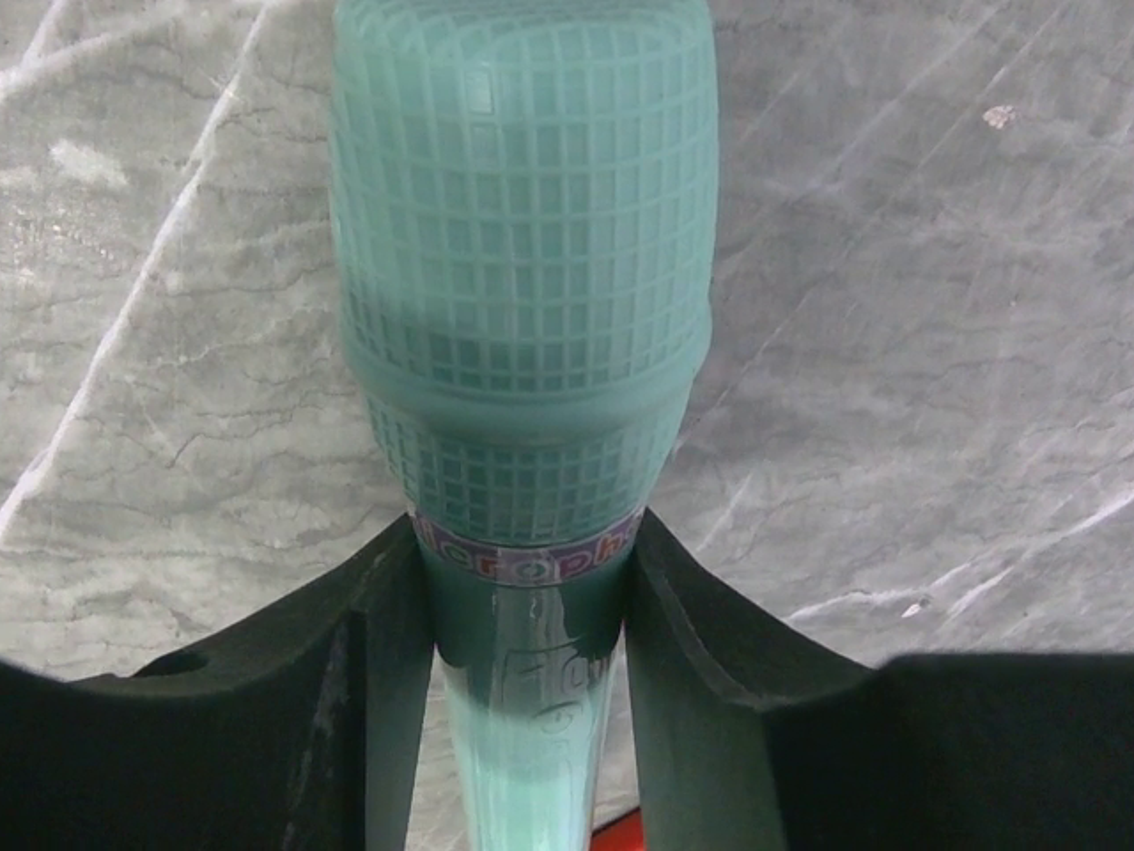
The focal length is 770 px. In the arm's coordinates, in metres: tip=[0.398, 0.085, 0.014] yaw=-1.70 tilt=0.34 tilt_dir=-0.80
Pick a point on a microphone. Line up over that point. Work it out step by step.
Microphone: at (525, 107)
Going straight down, the gripper lands at: (528, 518)
Offset right in the picture ≈ -0.005 m
Offset up in the picture ≈ 0.083 m
Picture right, in the arm's axes = (cos(yaw), sin(yaw)) = (cos(-1.70), sin(-1.70)) = (-0.129, -0.992)
Picture up, in the arm's axes = (-sin(yaw), cos(yaw)) = (0.992, -0.129)
Move = offset right × picture right + offset up × picture up = -0.005 × (-0.129, -0.992) + 0.083 × (0.992, -0.129) = (0.083, -0.006) m
Target = tip + move = (0.398, 0.085) + (0.083, -0.006) = (0.481, 0.079) m
Length of the move = √(0.083² + (-0.006)²) = 0.083 m
Lined up before the move (within 0.02 m)? 0.083 ≥ 0.02, so no
